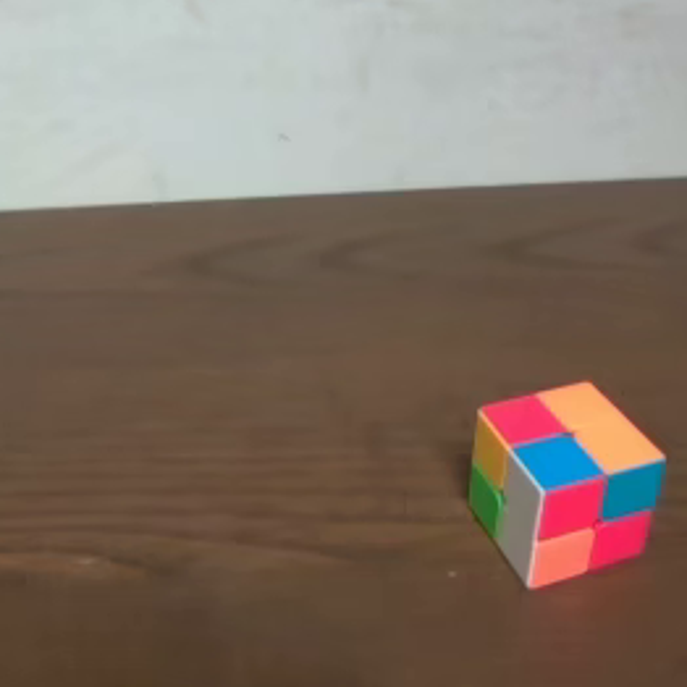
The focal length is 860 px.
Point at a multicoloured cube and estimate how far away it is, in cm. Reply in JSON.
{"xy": [567, 468], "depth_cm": 29.1}
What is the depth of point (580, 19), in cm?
56.3
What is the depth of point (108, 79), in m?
0.56
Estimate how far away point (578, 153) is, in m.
0.61
